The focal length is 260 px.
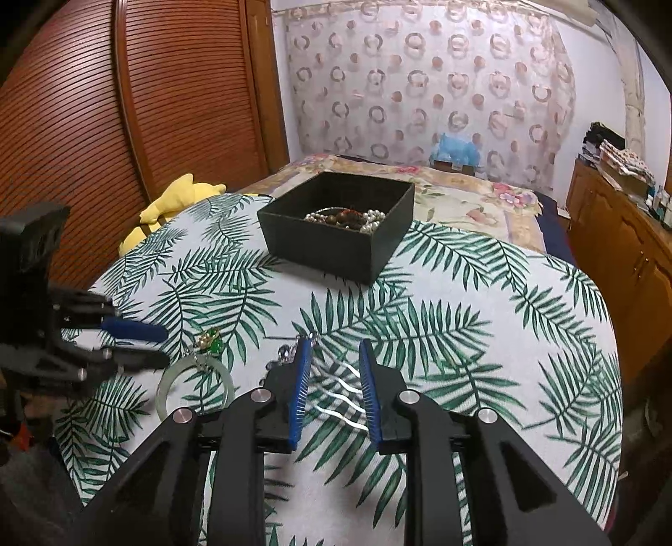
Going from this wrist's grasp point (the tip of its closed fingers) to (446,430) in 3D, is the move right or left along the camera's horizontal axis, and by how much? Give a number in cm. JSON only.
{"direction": "right", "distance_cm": 3.1}

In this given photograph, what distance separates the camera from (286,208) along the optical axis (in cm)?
28.4

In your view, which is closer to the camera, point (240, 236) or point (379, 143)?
point (240, 236)

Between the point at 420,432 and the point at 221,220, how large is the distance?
1.326ft

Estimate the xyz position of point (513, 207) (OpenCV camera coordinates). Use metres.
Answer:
(0.806, -0.342, 0.928)

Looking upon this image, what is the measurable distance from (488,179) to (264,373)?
207.6cm

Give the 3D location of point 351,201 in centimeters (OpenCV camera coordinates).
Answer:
(2.2, -10.6, 32.5)

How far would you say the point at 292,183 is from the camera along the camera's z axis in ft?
3.744

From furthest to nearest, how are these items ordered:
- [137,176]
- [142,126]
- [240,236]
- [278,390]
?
[137,176] > [142,126] > [240,236] > [278,390]

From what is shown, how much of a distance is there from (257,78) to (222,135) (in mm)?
414

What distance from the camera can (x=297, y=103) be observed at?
6.170 feet

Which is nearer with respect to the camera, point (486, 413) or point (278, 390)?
point (486, 413)

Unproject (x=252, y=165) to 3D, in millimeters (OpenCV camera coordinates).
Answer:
(-447, -639, 1252)

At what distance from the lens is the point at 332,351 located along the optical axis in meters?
0.189

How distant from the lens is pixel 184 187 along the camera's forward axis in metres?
0.652

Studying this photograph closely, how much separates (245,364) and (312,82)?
231.5 cm

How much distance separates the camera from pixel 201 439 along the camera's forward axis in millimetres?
61

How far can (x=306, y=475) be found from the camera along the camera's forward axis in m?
0.123

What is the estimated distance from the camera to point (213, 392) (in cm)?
16.8

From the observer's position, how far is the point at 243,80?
0.960 meters

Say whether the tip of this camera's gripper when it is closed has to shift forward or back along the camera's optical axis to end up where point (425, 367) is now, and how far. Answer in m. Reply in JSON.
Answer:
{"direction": "forward", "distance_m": 0.041}

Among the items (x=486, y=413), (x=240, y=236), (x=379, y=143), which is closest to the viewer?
(x=486, y=413)

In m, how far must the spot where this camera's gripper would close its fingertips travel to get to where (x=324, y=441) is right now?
0.063

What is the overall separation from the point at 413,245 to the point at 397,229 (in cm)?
3.6

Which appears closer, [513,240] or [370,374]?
[370,374]

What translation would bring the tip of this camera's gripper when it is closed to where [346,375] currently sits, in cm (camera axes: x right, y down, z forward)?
(0.7, 2.8, 4.5)

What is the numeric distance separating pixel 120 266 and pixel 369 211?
402 millimetres
